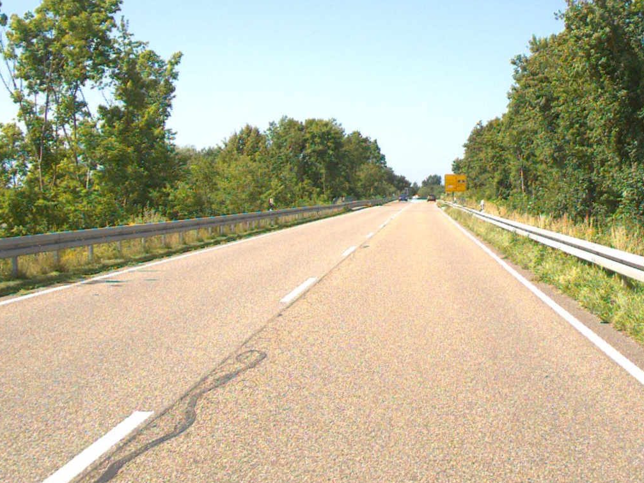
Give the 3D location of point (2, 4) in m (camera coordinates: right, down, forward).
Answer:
(-13.10, -9.35, 44.09)

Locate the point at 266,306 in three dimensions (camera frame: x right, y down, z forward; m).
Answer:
(-0.75, 0.84, 14.40)

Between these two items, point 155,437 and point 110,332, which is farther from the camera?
point 110,332

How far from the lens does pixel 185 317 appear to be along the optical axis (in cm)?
1323

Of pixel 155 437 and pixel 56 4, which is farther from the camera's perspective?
pixel 56 4

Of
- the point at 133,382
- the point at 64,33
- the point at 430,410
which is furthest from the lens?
the point at 64,33

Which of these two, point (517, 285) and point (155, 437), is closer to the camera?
point (155, 437)

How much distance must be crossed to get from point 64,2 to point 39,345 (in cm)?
3470

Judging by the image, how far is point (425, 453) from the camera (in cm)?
624

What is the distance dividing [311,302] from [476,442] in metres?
8.39

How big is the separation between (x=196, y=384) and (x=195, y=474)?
8.74 feet

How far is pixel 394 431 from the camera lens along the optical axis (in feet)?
22.2

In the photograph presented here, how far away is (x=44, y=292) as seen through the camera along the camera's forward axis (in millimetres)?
16453

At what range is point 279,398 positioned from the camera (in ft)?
26.4

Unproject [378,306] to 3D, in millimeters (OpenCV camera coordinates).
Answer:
(789, 852, 14337)

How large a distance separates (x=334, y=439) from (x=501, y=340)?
15.4 ft

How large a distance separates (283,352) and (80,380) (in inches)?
83.5

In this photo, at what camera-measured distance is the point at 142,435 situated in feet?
22.5

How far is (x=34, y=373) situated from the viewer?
922 centimetres

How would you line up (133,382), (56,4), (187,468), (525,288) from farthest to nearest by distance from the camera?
1. (56,4)
2. (525,288)
3. (133,382)
4. (187,468)

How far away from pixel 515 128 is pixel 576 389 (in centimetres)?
5872

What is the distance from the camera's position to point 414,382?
8.52 meters

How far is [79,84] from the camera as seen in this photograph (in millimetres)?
48209
